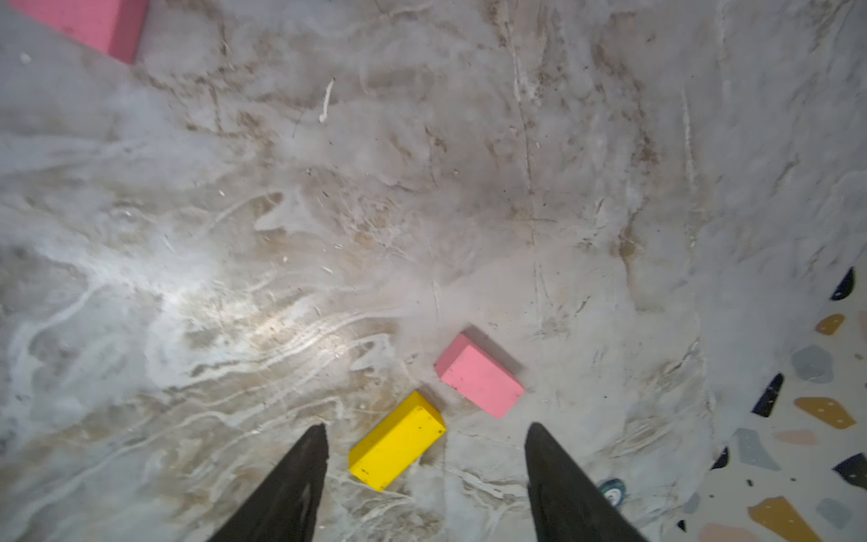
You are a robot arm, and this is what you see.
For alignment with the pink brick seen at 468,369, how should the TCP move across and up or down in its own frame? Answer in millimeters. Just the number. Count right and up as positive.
[25, -53]

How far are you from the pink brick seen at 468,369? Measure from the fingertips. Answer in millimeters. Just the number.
103

